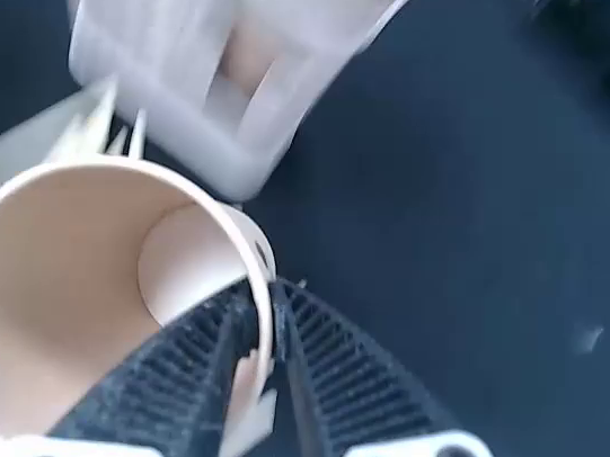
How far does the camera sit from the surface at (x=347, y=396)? 9.4 cm
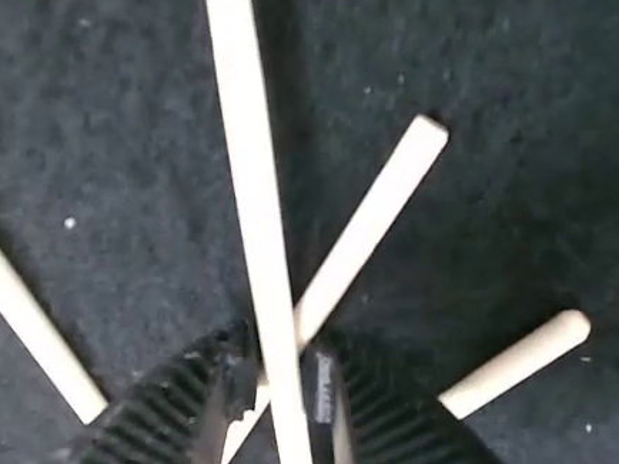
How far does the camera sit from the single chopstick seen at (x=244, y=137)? 9.6 cm
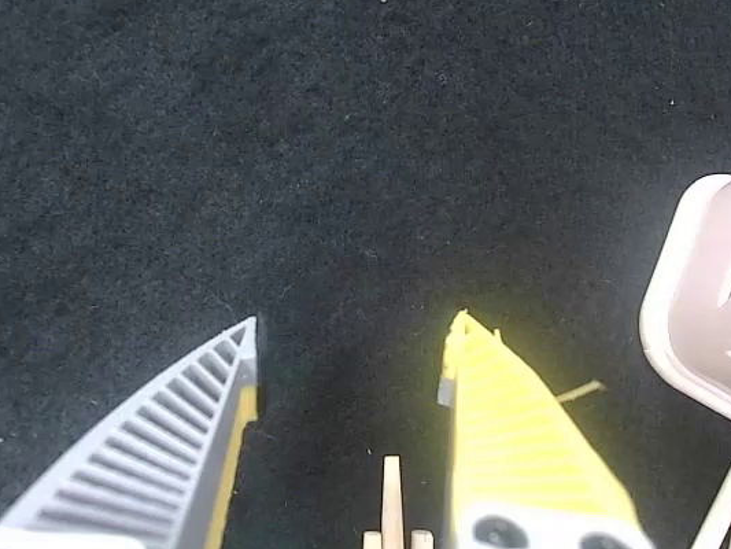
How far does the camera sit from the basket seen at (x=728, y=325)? 16.7 cm
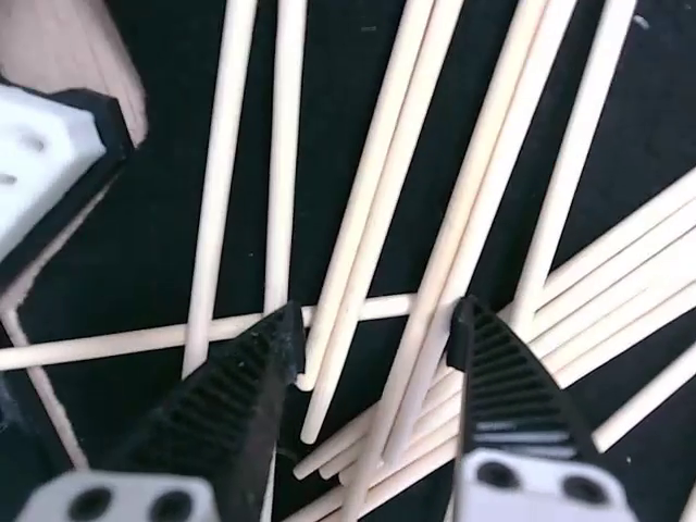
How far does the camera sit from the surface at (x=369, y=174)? 12.1 cm
